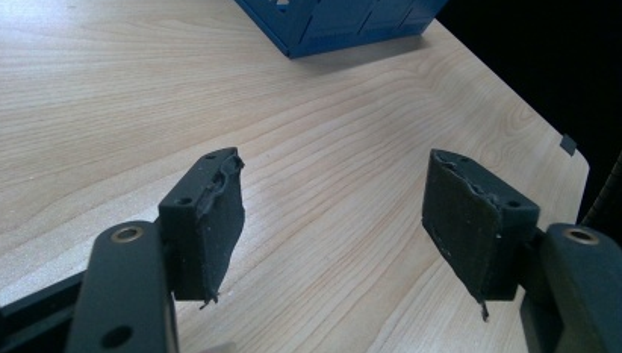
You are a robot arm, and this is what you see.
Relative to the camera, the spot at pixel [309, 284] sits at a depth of 0.166 m.
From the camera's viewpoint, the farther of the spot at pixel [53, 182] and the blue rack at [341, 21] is the blue rack at [341, 21].
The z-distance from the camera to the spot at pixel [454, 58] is 0.432 m.
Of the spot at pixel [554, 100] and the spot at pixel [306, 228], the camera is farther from the spot at pixel [554, 100].
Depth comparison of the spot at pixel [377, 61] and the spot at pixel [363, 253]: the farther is the spot at pixel [377, 61].
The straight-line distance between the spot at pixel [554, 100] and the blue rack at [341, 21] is 0.484 m.
